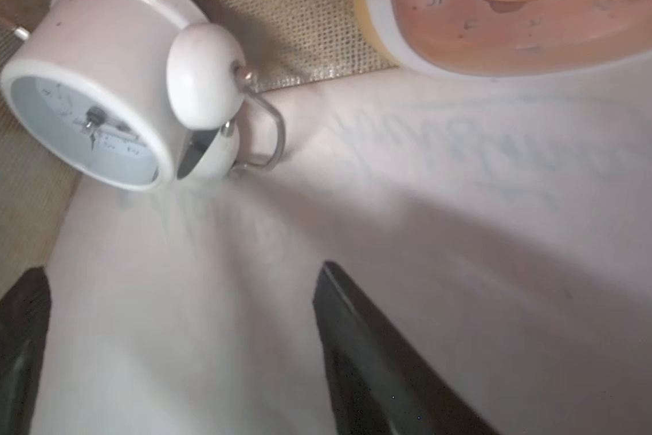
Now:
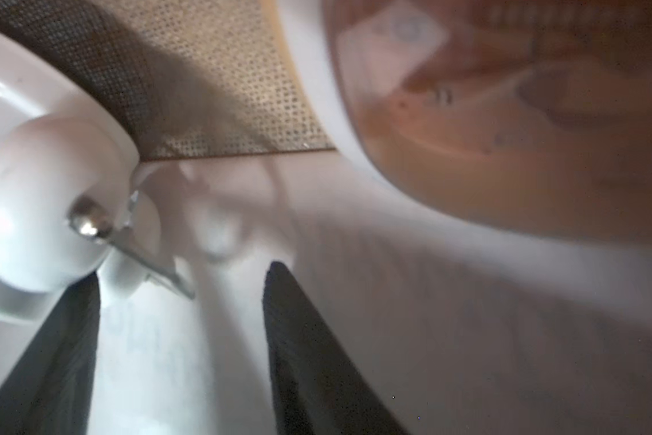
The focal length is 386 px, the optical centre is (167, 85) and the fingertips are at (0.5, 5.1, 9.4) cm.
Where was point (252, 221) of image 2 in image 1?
[305, 125]
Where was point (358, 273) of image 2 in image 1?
[384, 142]
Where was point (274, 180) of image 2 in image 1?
[318, 95]
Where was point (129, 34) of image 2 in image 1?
out of view
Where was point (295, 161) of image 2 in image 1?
[330, 82]
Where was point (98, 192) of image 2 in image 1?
[242, 63]
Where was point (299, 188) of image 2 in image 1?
[338, 96]
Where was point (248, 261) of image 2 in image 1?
[306, 150]
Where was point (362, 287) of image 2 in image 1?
[387, 150]
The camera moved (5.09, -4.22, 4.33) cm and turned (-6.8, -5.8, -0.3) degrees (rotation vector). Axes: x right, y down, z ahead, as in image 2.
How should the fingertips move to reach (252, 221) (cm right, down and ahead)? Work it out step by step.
In image 1: (305, 125)
Lens distortion: small
Without the rotation = (305, 125) rotated by (6.8, 5.8, 0.3) degrees = (350, 81)
Parallax in y = 81 - 221 = -140 px
Pixels from centre = 81 - 85 = -4 px
Depth = (focal length * move down - pixels from centre * move ahead) / parallax = (386 * (-4.22) - (-4) * 4.33) / (-140) = (-1628.92 - (-17.32)) / (-140) = -1611.6 / (-140) = 11.5 cm
Right of the camera ≈ 2.5 cm
Down from the camera ≈ 3.8 cm
From the fingertips = (right, down, depth) - fingertips = (2.5, 3.8, 11.5) - (0.5, 5.1, 9.4) = (2.0, -1.3, 2.1) cm
Between the fingers? no
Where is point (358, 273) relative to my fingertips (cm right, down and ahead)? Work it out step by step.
In image 1: (384, 142)
Lens distortion: small
Without the rotation = (384, 142) rotated by (6.8, 5.8, 0.3) degrees = (436, 99)
Parallax in y = 99 - 273 = -174 px
Pixels from centre = 99 - 85 = 14 px
Depth = (focal length * move down - pixels from centre * move ahead) / parallax = (386 * (-4.22) - 14 * 4.33) / (-174) = (-1628.92 - 60.62) / (-174) = -1689.54 / (-174) = 9.7 cm
Right of the camera ≈ 4.8 cm
Down from the camera ≈ 4.4 cm
From the fingertips = (right, down, depth) - fingertips = (4.8, 4.4, 9.7) - (0.5, 5.1, 9.4) = (4.3, -0.7, 0.3) cm
Between the fingers? maybe
